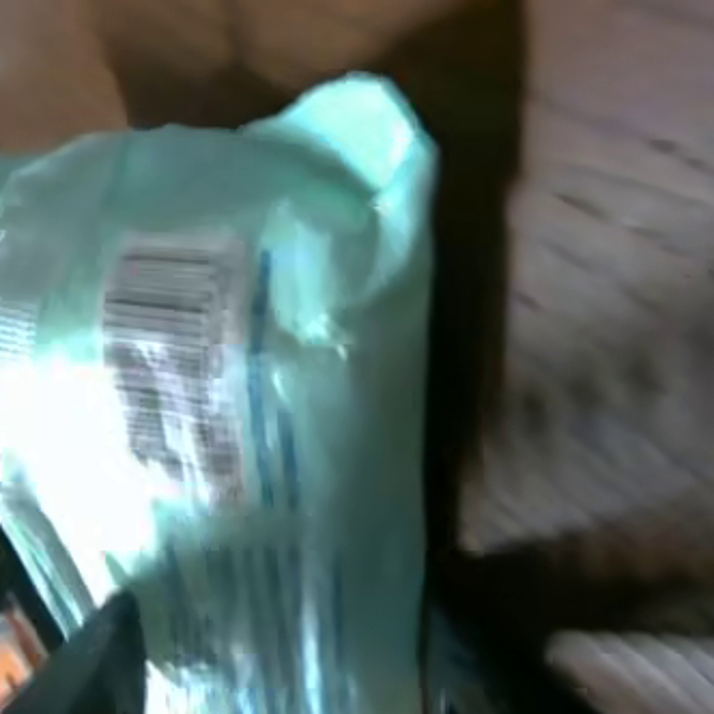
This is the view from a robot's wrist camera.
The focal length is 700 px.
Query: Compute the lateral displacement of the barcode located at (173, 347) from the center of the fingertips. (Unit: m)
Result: The horizontal offset in the image from the tool tip to the barcode located at (173, 347) is 0.010 m to the left.
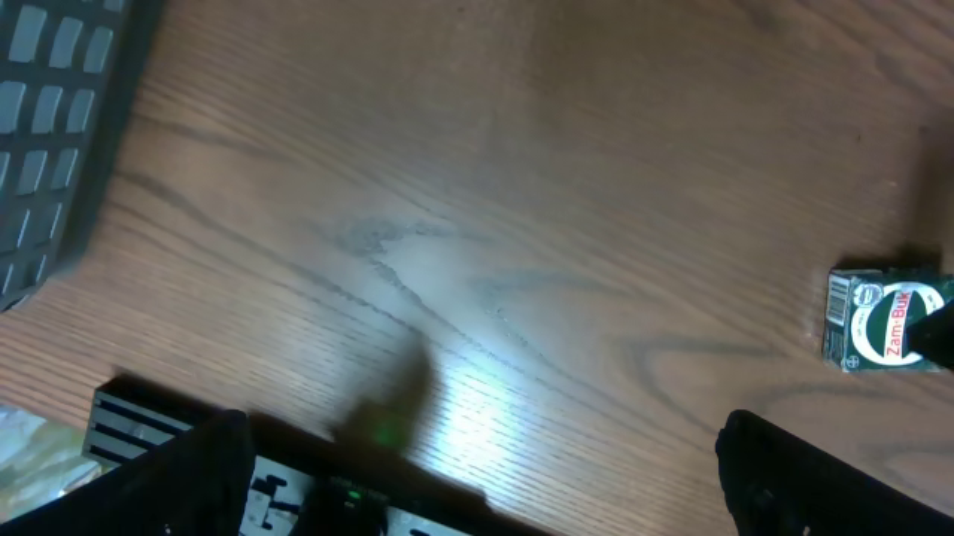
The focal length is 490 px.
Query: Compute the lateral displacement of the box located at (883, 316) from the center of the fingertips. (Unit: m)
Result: The horizontal offset in the image from the tool tip to the box located at (883, 316) is 0.254 m to the right.
